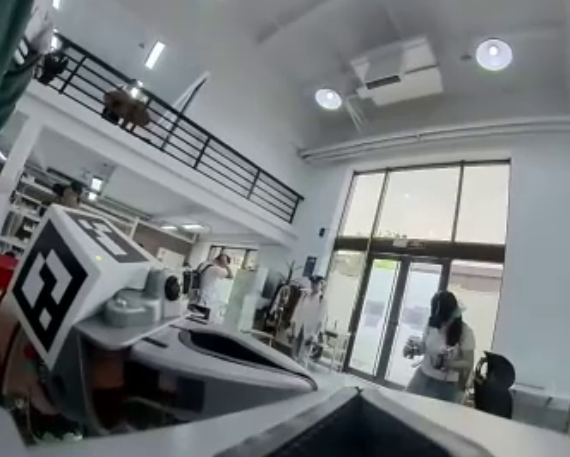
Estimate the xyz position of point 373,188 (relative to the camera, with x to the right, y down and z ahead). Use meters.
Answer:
(1.787, -0.869, 5.162)

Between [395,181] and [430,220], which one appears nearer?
[430,220]

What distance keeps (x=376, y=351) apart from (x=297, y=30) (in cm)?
569.0

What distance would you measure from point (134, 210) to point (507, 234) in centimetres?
824.2

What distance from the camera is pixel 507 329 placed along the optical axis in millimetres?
2416

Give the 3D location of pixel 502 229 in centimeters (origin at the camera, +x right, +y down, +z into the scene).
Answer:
(329.8, -7.0, 309.9)

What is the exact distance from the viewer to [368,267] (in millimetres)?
4589

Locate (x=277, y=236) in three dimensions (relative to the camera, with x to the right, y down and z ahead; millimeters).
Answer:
(-169, 162, 5640)

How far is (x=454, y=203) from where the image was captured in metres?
3.84

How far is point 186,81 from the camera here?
15.015 ft

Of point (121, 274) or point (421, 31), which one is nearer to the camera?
point (121, 274)

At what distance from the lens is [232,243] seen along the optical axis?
23.022ft

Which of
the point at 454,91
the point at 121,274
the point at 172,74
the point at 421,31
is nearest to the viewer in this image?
the point at 121,274

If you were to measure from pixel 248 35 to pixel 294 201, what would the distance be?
3524mm

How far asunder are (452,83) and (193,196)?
16.207ft

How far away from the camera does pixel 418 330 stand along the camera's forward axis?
137.55 inches

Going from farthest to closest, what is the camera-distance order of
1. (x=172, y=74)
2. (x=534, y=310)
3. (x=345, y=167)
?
1. (x=345, y=167)
2. (x=172, y=74)
3. (x=534, y=310)

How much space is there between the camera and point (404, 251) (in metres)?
4.17

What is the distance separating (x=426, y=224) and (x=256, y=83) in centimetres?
429.1

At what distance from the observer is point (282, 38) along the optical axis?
4.36 metres

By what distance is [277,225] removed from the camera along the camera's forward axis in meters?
5.59

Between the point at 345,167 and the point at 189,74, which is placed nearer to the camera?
the point at 189,74

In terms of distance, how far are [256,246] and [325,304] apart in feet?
12.43
